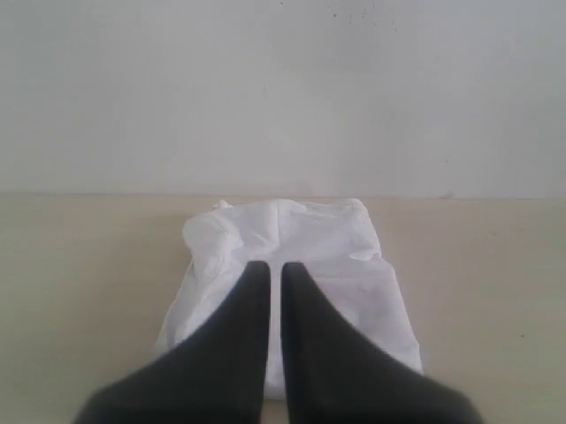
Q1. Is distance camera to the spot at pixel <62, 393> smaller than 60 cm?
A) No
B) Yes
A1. B

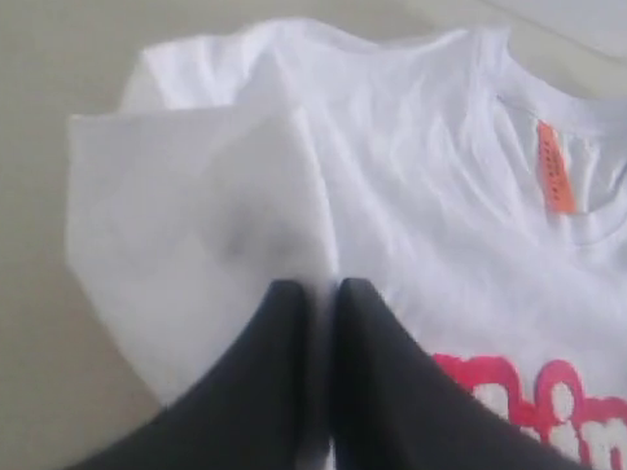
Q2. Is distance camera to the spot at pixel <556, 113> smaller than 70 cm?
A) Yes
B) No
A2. A

